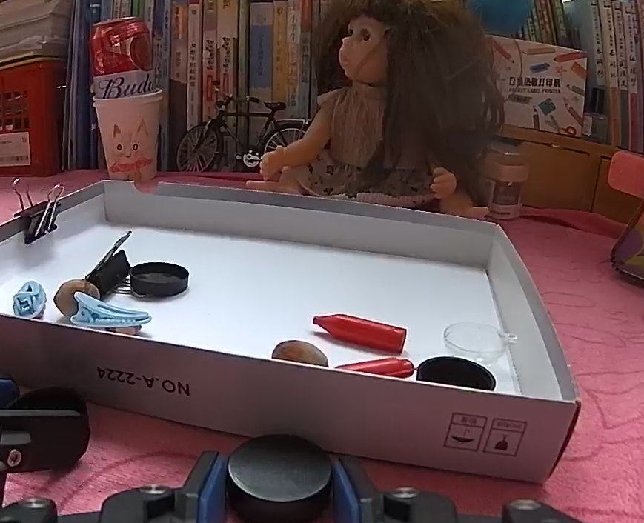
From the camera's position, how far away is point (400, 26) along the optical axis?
44.6 centimetres

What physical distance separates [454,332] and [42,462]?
206mm

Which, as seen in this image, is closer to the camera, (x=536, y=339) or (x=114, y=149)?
(x=536, y=339)

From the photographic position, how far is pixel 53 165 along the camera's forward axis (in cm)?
62.1

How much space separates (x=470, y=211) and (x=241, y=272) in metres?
0.22

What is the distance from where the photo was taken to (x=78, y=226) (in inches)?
14.78

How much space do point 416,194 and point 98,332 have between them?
0.36 metres

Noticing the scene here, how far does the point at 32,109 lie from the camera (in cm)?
59.5

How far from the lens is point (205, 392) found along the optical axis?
183mm

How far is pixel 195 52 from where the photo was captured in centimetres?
60.9

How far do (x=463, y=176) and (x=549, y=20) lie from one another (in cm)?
26.4

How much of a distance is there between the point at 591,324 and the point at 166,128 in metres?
0.51

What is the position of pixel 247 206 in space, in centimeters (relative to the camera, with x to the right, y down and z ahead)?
(-5.3, -4.0, 39.6)

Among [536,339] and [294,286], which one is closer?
[536,339]

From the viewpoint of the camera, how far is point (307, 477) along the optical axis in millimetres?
144

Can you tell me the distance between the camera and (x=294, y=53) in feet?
1.99

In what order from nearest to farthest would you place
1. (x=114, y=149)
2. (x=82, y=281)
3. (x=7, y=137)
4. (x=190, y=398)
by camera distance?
(x=190, y=398) → (x=82, y=281) → (x=114, y=149) → (x=7, y=137)

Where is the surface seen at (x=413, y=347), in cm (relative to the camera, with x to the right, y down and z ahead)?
(4.5, 4.1, 26.3)

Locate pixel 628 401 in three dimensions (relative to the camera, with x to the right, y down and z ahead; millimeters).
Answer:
(149, 62, 231)

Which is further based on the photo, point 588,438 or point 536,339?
point 536,339

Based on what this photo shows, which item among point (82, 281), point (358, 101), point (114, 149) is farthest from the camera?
point (114, 149)

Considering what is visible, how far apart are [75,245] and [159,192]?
0.261 ft

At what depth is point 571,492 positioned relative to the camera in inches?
6.78
